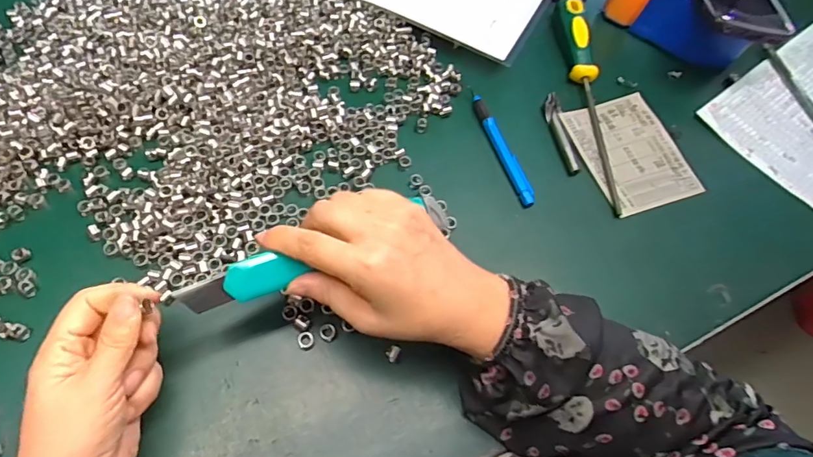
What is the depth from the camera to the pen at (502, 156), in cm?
43.1
